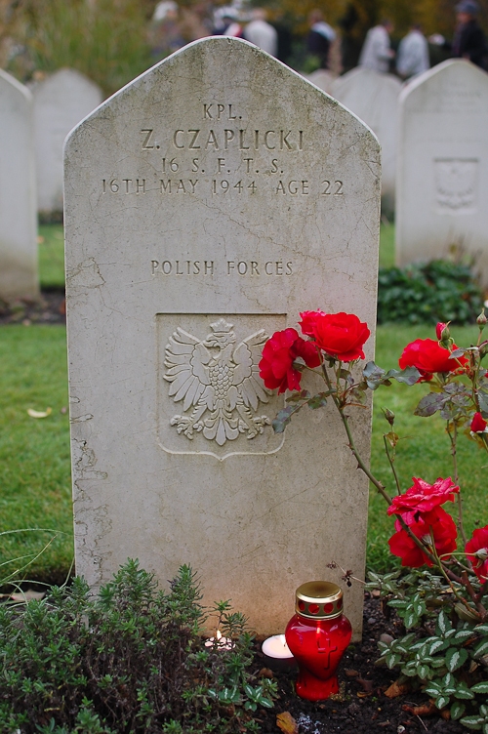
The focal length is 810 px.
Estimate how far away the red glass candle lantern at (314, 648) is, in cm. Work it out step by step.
Opposite edges: (331, 582), (302, 698)
Physical size: about 34.3 cm
Size in the image = sqrt((331 - 302)^2 + (698 - 582)^2) = 120 px
Depth = focal length * physical size / size in the image = 810 * 34.3 / 120 = 231.5 cm
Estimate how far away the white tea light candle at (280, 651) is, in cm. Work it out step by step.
Opposite edges: (271, 636), (286, 672)
Physical size: about 12.0 cm
Size in the image = sqrt((286 - 271)^2 + (672 - 636)^2) = 39 px
Depth = focal length * physical size / size in the image = 810 * 12.0 / 39 = 249.2 cm
